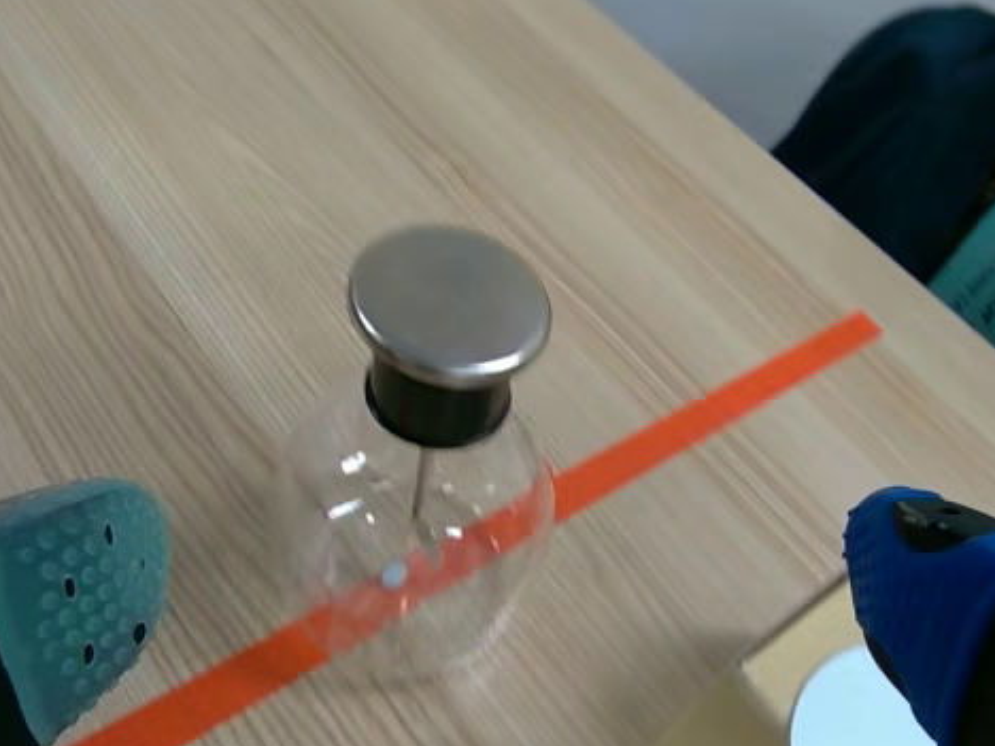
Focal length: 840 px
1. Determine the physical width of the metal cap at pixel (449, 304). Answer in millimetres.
48
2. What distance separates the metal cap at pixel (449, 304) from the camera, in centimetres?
20.2
